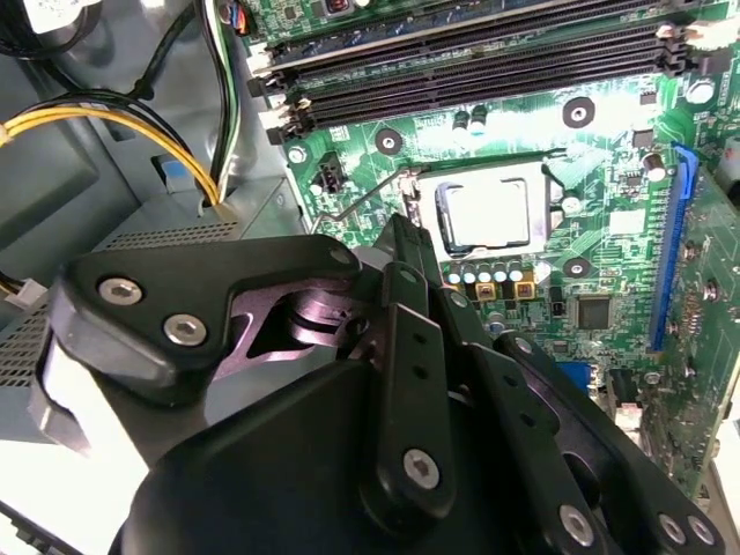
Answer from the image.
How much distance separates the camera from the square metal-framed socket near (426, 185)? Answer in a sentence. The distance from the camera to the square metal-framed socket near (426, 185) is 0.200 m.
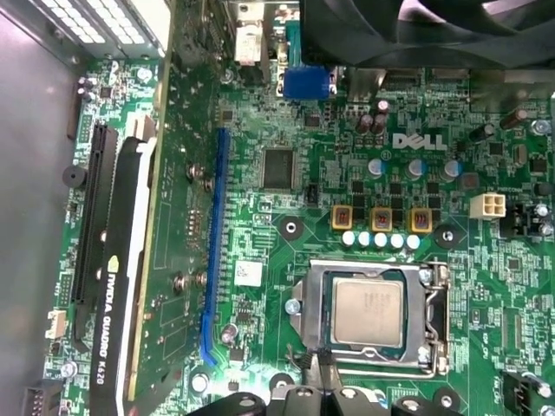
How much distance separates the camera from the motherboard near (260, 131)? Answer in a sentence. The distance from the camera to the motherboard near (260, 131) is 0.177 m.
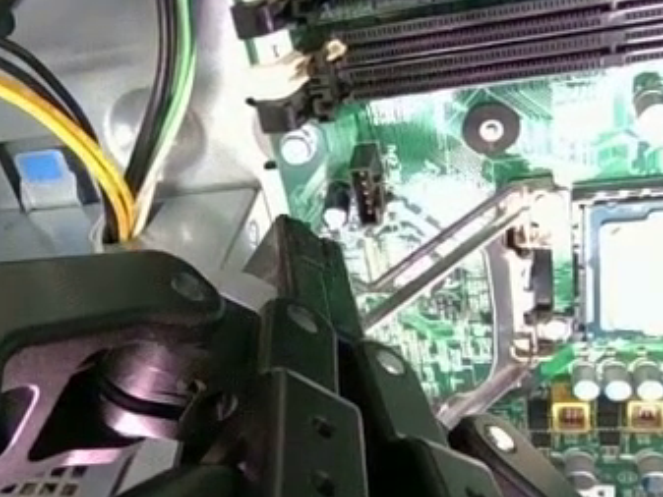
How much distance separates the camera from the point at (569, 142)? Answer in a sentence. The distance from the camera to the point at (569, 142) is 0.176 m.
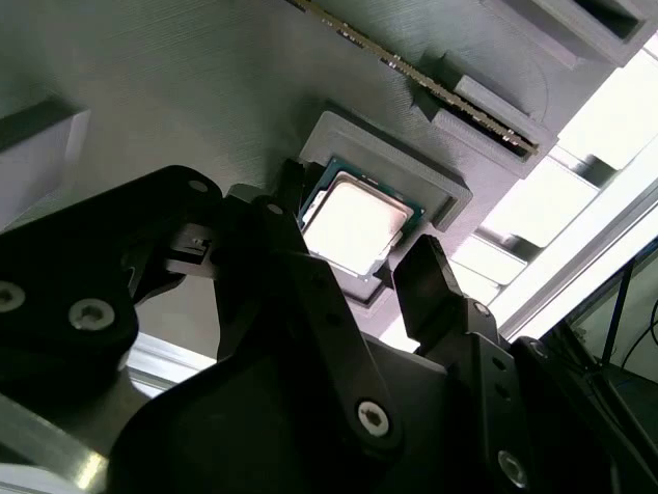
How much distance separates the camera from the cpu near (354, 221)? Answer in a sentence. The distance from the camera to the cpu near (354, 221) is 0.142 m.
